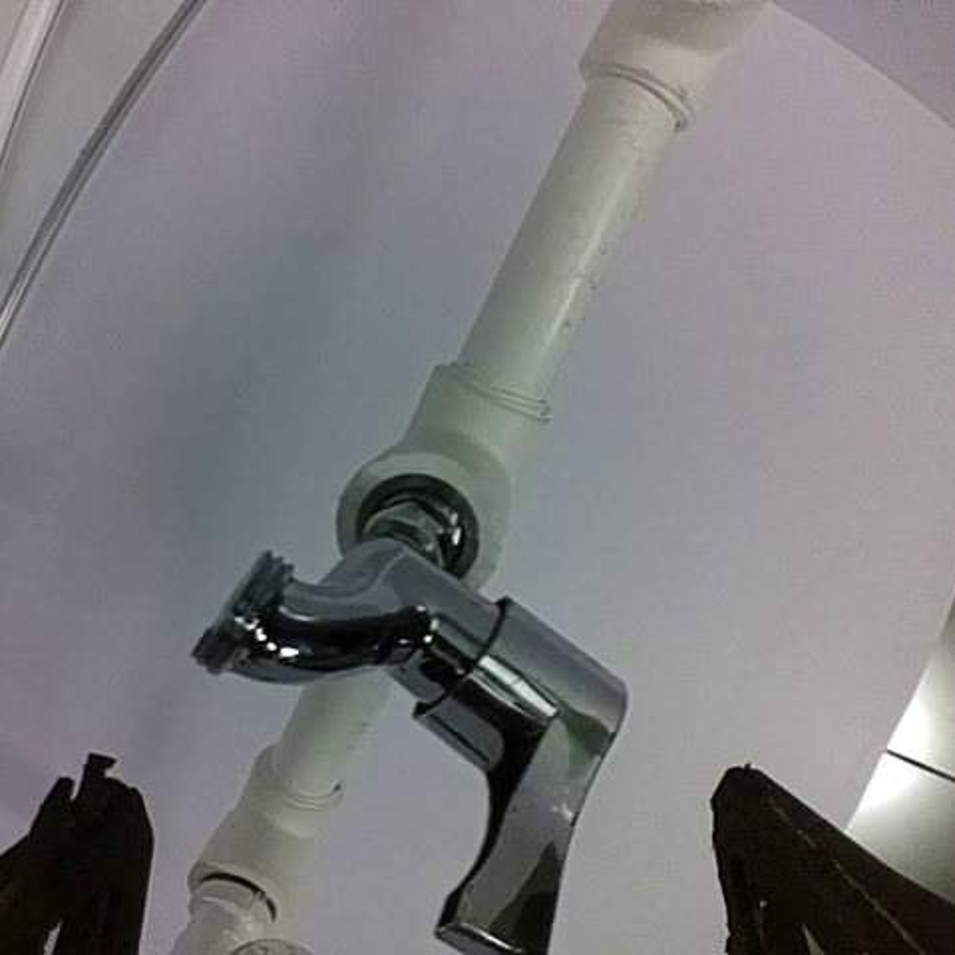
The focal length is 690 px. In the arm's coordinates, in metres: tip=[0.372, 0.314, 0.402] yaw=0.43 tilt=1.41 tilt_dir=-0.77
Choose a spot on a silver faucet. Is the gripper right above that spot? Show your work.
Silver faucet: at (482, 667)
Going straight down, the gripper lands: left of the image
Gap right in the image ≈ 0.018 m
Gap up in the image ≈ -0.026 m
Image right, in the arm's axes = (cos(yaw), sin(yaw)) = (cos(0.43), sin(0.43)) = (0.909, 0.417)
Image up, in the arm's axes = (-sin(yaw), cos(yaw)) = (-0.417, 0.909)
Move = gap right * image right + gap up * image up = 0.018 * (0.909, 0.417) + (-0.026) * (-0.417, 0.909) = (0.027, -0.016) m
Goal = tip + move = (0.372, 0.314) + (0.027, -0.016) = (0.399, 0.298) m
Distance to move = sqrt(0.027^2 + (-0.016)^2) = 0.031 m
Lined up (within 0.02 m)? 0.031 >= 0.02, so no
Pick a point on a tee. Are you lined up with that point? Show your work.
Tee: at (422, 468)
Going straight down, the gripper lands: left of the image
Gap right in the image ≈ 0.044 m
Gap up in the image ≈ -0.071 m
Image right, in the arm's axes = (cos(yaw), sin(yaw)) = (cos(0.43), sin(0.43)) = (0.909, 0.417)
Image up, in the arm's axes = (-sin(yaw), cos(yaw)) = (-0.417, 0.909)
Move = gap right * image right + gap up * image up = 0.044 * (0.909, 0.417) + (-0.071) * (-0.417, 0.909) = (0.070, -0.046) m
Goal = tip + move = (0.372, 0.314) + (0.070, -0.046) = (0.442, 0.268) m
Distance to move = sqrt(0.070^2 + (-0.046)^2) = 0.084 m
Lined up (within 0.02 m)? 0.084 >= 0.02, so no
